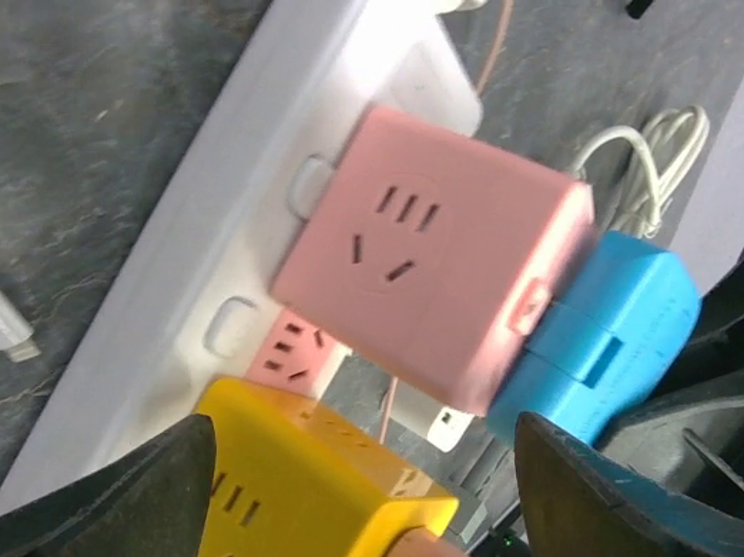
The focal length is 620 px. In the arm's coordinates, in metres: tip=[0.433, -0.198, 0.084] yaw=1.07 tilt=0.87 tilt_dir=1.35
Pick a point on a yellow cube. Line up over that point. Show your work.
Yellow cube: at (319, 497)
Going straight down, the gripper lands at: (247, 350)
Offset right in the image: about -0.018 m (as if seen from straight overhead; perspective puts the point's pixel right of the landing spot)
Offset up in the image: about -0.010 m
Image right, in the arm's axes = (cos(yaw), sin(yaw)) = (cos(1.07), sin(1.07)) = (0.480, 0.877)
Image up, in the arm's axes = (-sin(yaw), cos(yaw)) = (-0.877, 0.480)
Move = offset right * image right + offset up * image up = -0.018 * (0.480, 0.877) + (-0.010) * (-0.877, 0.480) = (0.000, -0.021) m
Goal = tip + move = (0.433, -0.198) + (0.000, -0.021) = (0.433, -0.219) m
Distance to move = sqrt(0.000^2 + (-0.021)^2) = 0.021 m
Already lined up (within 0.02 m)? 0.021 >= 0.02, so no
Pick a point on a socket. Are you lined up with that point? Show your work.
Socket: at (339, 56)
Going straight down, the gripper lands at: (247, 350)
Offset right in the image: about 0.039 m
Offset up in the image: about 0.069 m
Image right, in the arm's axes = (cos(yaw), sin(yaw)) = (cos(1.07), sin(1.07)) = (0.480, 0.877)
Image up, in the arm's axes = (-sin(yaw), cos(yaw)) = (-0.877, 0.480)
Move = offset right * image right + offset up * image up = 0.039 * (0.480, 0.877) + 0.069 * (-0.877, 0.480) = (-0.042, 0.067) m
Goal = tip + move = (0.433, -0.198) + (-0.042, 0.067) = (0.391, -0.131) m
Distance to move = sqrt((-0.042)^2 + 0.067^2) = 0.079 m
Lined up (within 0.02 m)? 0.079 >= 0.02, so no
